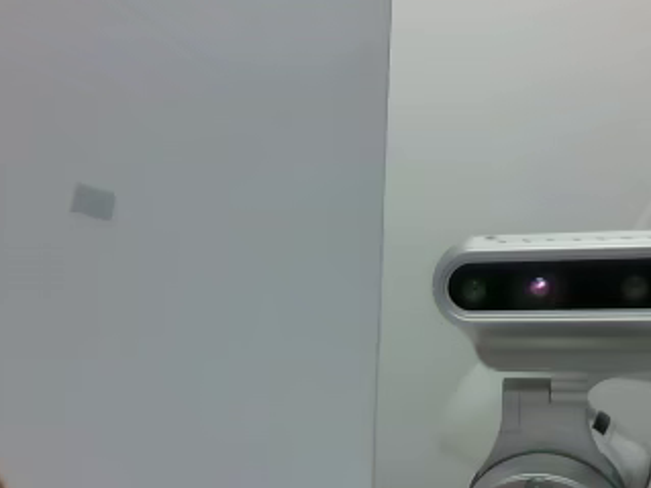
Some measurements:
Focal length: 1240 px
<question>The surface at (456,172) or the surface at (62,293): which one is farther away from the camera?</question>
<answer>surface at (456,172)</answer>
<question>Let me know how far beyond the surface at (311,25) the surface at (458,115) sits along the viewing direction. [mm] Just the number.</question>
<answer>1087</answer>
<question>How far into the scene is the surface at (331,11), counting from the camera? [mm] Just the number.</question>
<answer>836</answer>
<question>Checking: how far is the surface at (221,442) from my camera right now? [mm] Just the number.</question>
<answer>850</answer>
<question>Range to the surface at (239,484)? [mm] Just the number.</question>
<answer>849</answer>
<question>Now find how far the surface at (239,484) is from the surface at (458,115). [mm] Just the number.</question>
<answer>1163</answer>
